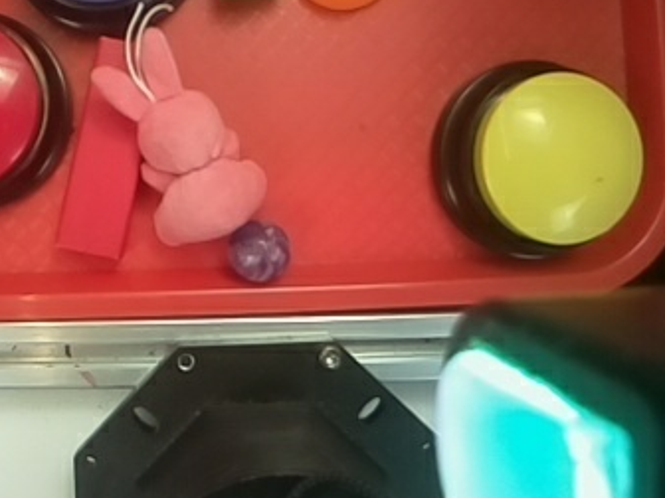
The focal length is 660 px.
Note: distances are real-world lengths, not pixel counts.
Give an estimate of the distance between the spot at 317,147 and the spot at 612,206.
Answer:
4.8 in or so.
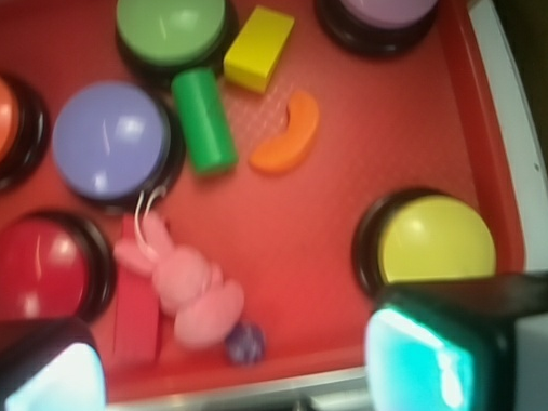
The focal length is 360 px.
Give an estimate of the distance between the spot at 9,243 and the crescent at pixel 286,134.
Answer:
7.5 in or so.
